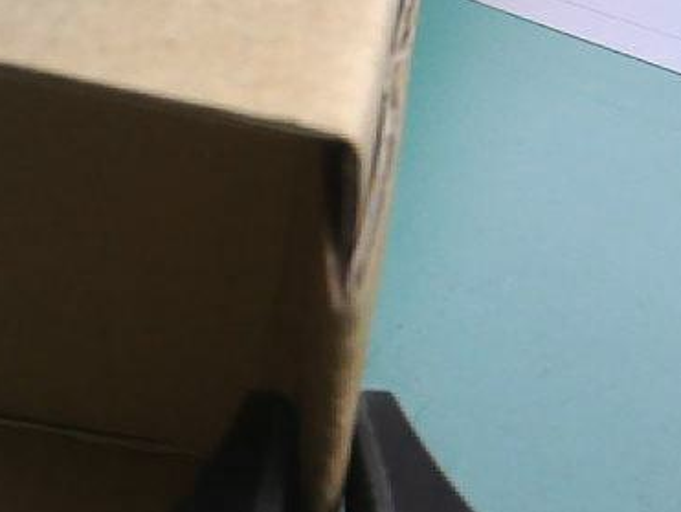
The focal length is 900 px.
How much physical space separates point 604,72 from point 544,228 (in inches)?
5.56

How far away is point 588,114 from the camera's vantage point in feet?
1.498

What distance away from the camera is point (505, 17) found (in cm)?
51.0

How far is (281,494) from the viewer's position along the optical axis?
9.4 cm

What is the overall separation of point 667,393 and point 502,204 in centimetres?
10.4

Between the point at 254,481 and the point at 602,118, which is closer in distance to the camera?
the point at 254,481

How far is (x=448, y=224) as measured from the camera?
0.380m

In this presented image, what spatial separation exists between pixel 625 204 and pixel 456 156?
0.256 ft

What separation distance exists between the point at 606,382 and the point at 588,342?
0.72 inches

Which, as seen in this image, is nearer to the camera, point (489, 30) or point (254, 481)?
point (254, 481)

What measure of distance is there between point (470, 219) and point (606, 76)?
0.156 metres

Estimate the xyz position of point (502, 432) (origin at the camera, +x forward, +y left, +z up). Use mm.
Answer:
(313, -55, -60)

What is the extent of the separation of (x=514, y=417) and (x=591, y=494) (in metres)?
0.034

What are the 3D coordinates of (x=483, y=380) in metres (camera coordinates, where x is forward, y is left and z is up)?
(0.326, -0.051, -0.044)

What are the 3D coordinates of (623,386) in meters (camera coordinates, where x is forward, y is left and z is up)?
(0.337, -0.103, -0.047)

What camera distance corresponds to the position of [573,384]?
333 mm

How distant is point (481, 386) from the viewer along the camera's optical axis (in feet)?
1.065

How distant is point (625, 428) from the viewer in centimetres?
32.4

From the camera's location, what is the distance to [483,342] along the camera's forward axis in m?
0.339

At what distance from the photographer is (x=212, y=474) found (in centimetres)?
9.5

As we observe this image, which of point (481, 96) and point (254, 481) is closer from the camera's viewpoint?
point (254, 481)
